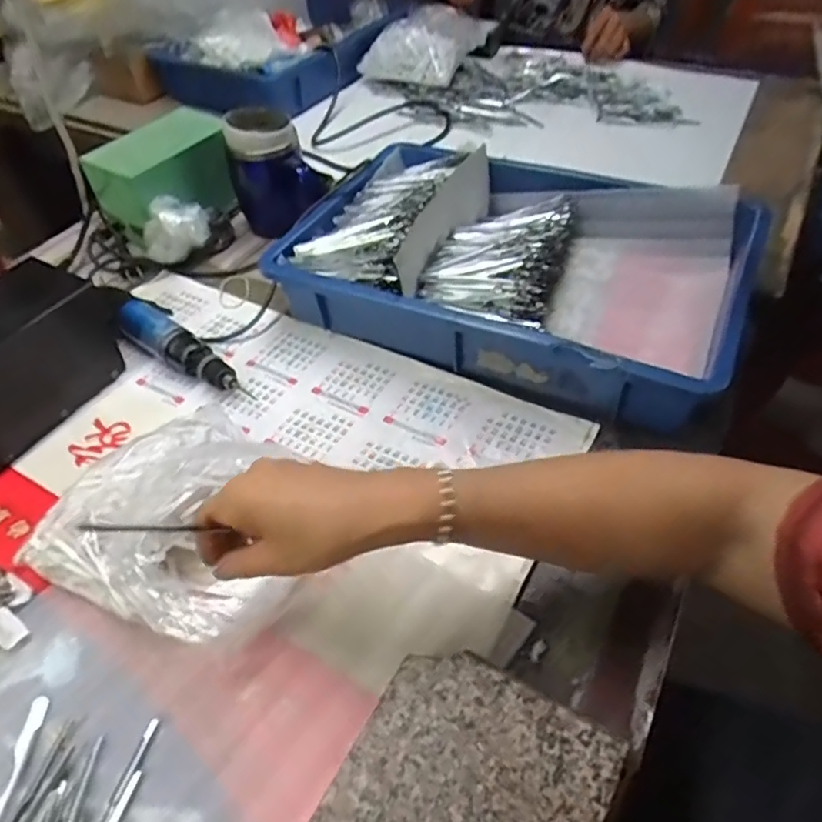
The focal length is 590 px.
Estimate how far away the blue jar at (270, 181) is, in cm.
71.1
